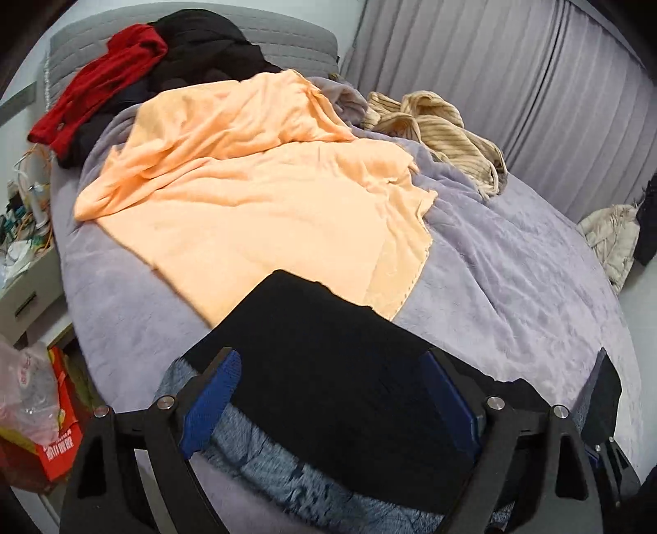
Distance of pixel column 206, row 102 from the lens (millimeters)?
Approximately 310mm.
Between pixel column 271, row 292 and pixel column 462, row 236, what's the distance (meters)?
Close to 0.350m.
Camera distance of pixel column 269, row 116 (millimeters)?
It's roughly 401mm from the lens.
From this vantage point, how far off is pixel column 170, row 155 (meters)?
About 0.295m.
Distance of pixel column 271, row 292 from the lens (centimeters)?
Maybe 22.0cm.
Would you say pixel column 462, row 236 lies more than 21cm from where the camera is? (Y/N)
Y.
